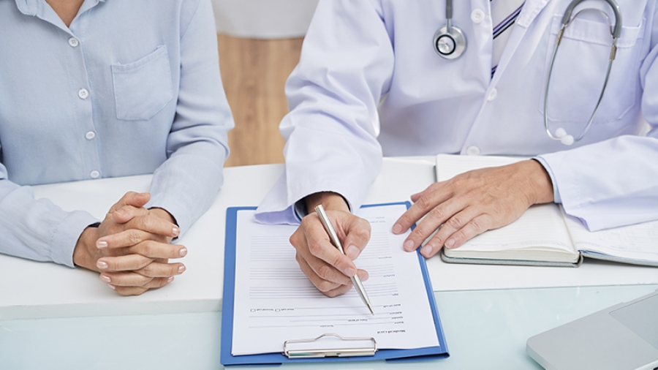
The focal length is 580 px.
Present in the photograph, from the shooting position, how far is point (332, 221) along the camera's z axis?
0.88 metres

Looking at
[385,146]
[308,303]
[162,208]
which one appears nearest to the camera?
[308,303]

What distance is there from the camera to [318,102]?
1118 mm

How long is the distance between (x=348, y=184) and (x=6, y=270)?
54cm

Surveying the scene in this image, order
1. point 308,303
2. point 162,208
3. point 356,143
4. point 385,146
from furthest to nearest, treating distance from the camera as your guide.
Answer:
point 385,146 → point 356,143 → point 162,208 → point 308,303

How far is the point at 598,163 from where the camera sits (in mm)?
1016

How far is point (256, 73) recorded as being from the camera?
3053 mm

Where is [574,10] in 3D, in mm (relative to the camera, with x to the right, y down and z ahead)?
(471, -335, 1113)

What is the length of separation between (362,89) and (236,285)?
21.1 inches

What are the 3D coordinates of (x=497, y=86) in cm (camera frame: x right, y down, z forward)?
(35, -21, 121)

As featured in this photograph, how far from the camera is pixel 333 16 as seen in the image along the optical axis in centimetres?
120

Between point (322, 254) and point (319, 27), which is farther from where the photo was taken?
point (319, 27)

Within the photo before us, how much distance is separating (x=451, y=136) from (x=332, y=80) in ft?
1.09

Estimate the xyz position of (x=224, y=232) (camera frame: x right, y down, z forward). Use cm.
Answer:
(-17, 8, 95)

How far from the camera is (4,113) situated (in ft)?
3.29

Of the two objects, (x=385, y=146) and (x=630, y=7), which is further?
(x=385, y=146)

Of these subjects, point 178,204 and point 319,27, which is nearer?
point 178,204

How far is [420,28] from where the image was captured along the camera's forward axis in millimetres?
1203

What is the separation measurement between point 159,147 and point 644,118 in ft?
3.23

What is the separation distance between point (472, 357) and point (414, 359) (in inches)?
2.9

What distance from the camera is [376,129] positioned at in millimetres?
1224

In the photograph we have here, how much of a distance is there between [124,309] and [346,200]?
0.39 metres

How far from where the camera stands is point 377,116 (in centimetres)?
125
